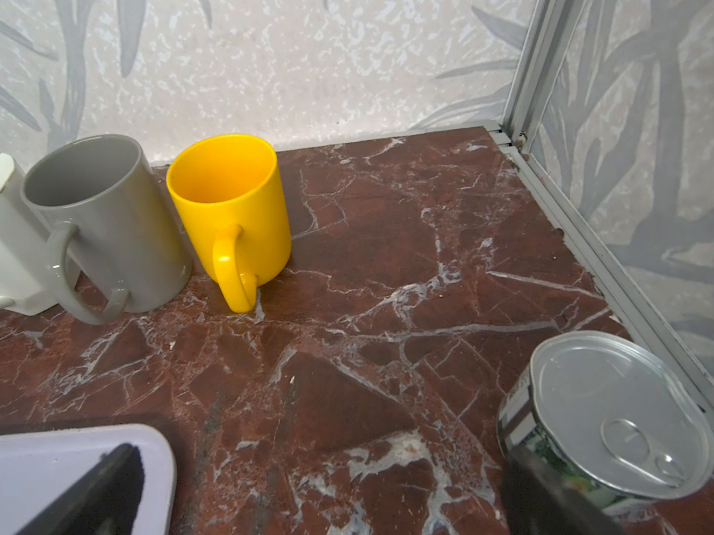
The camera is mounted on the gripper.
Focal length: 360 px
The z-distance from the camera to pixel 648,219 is 35.5 centimeters.
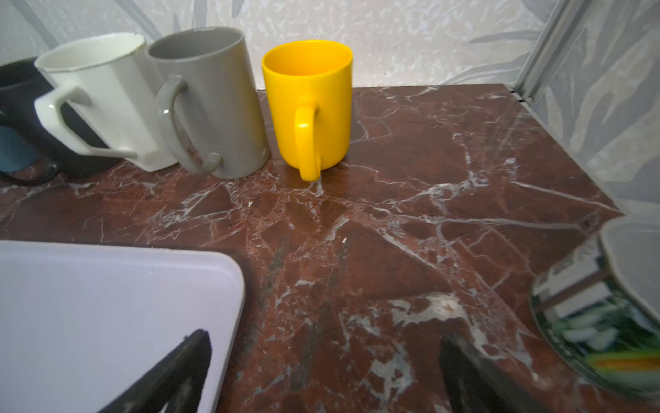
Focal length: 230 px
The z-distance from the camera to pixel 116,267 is 19.4 centimeters.
